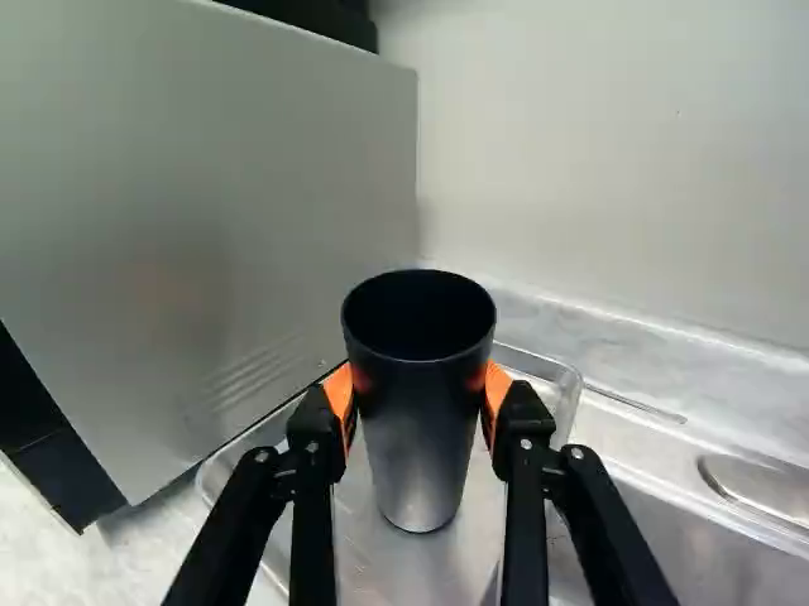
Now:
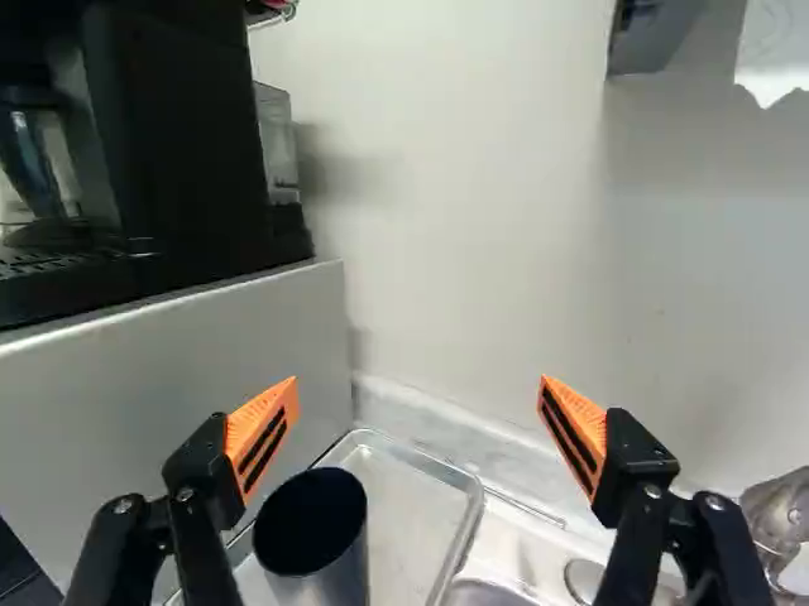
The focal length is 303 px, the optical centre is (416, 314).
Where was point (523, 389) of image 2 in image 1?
[645, 252]
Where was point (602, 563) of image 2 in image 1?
[744, 460]
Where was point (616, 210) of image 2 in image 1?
out of view
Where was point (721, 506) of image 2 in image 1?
on the gripper
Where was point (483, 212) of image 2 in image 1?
out of view
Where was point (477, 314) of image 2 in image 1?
[591, 149]
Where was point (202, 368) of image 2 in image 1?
[247, 132]
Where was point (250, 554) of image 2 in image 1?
hidden
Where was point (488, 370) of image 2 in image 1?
[595, 231]
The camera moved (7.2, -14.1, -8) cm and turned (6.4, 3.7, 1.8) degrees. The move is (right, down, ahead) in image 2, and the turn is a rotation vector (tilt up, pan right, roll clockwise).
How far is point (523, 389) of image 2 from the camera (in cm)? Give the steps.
Match in image 1: (645, 252)
Lens distortion: small
With the camera's turn undone = (645, 252) rotated by (-6.4, -3.7, -1.8) degrees = (611, 282)
Shift in y = 282 - 389 = -107 px
Pixels from centre = 282 - 314 = -32 px
Depth = (focal length × move down - pixels from centre × move ahead) / shift = (303 × (-14.1) - (-32) × (-8)) / (-107) = (-4272.3 - 256) / (-107) = -4528.3 / (-107) = 42.3 cm
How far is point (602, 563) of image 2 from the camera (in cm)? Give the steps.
Match in image 1: (744, 460)
Lens distortion: too large to triangulate
Depth ≈ 35.7 cm
